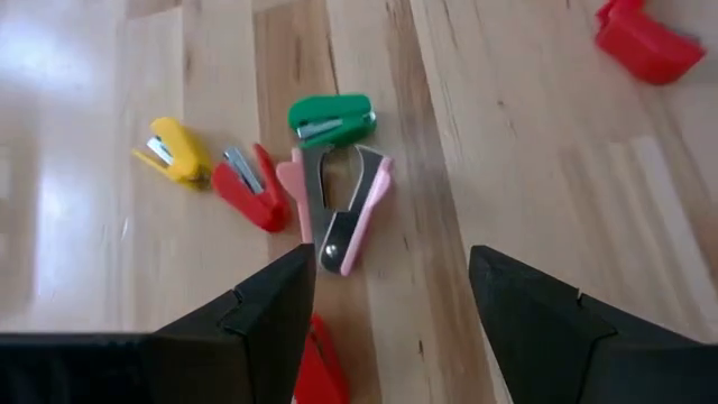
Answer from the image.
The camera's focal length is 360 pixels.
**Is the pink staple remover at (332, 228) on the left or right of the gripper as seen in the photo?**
left

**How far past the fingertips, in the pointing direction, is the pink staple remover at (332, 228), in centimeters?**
4.6 cm

